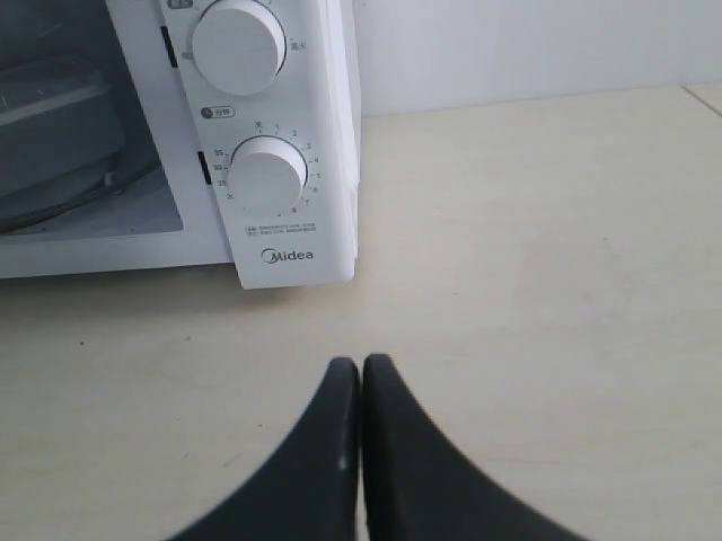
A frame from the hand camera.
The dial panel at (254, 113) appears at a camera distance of 30.6 cm.
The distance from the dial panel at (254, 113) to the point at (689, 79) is 53.2 cm.
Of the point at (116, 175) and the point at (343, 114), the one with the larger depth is the point at (116, 175).
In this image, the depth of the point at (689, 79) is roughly 61.4 cm.
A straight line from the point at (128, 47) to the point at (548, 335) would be 30.2 cm long.
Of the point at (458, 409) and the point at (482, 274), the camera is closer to the point at (458, 409).
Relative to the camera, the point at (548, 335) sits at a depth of 35.0 cm.
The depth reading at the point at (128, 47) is 31.6 cm.
